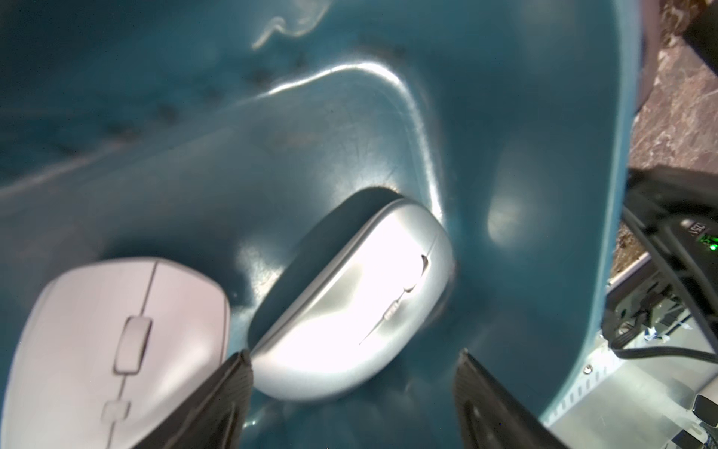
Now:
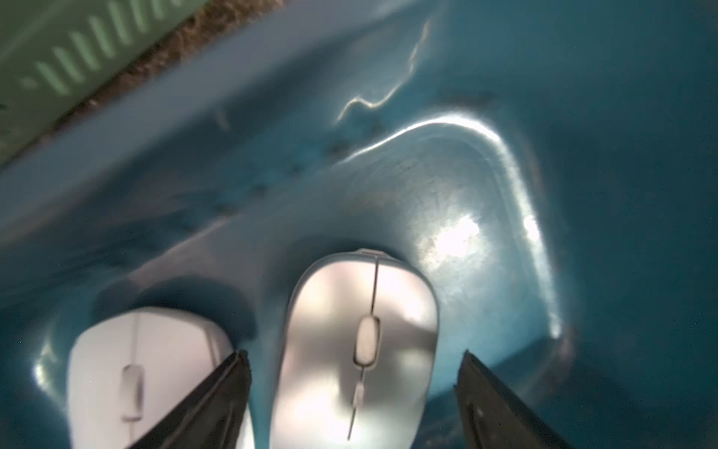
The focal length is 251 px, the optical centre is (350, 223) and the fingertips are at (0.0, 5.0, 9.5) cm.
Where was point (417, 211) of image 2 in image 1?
[339, 155]
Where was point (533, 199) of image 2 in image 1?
[433, 153]
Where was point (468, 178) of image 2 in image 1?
[384, 129]
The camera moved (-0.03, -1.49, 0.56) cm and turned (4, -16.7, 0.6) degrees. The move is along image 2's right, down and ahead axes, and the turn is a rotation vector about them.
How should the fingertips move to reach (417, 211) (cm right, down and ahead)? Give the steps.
Match in image 1: (339, 155)
Lens distortion: small, but non-square pixels can throw off triangulation
Depth by eye: about 9.7 cm
Right of the camera = (x - centre x) * depth / focal length = (417 - 350) * 9.7 / 251 = 2.6 cm
Down from the camera = (y - centre y) * depth / focal length = (211 - 223) * 9.7 / 251 = -0.5 cm
From the fingertips = (right, down, depth) - fingertips = (2.6, -0.5, 9.7) - (0.0, 5.0, 9.5) = (2.6, -5.5, 0.2) cm
Is that point where the fingertips would close? no
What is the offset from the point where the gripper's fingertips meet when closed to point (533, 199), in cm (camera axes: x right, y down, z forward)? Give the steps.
Match in image 1: (433, 153)
Lens distortion: small, but non-square pixels can throw off triangulation
Depth by eye: about 9.8 cm
Right of the camera = (x - centre x) * depth / focal length = (533 - 350) * 9.8 / 251 = 7.1 cm
Down from the camera = (y - centre y) * depth / focal length = (199 - 223) * 9.8 / 251 = -0.9 cm
From the fingertips = (right, down, depth) - fingertips = (7.1, -0.9, 9.8) - (0.0, 5.0, 9.5) = (7.1, -5.9, 0.3) cm
Is that point where the fingertips would close? no
